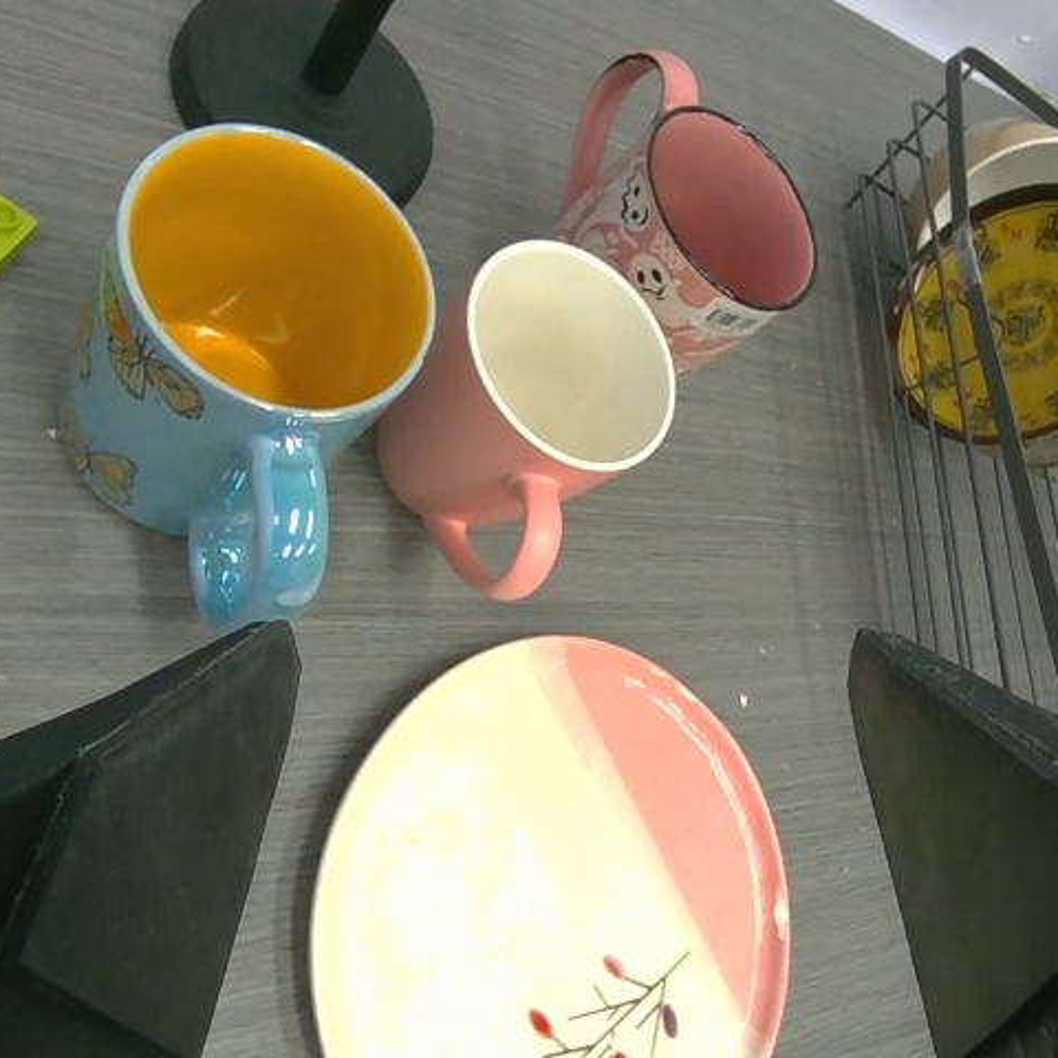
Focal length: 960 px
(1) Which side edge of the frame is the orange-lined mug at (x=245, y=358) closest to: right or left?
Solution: Left
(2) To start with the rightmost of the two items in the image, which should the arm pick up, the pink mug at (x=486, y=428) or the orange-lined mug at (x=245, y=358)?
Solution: The pink mug
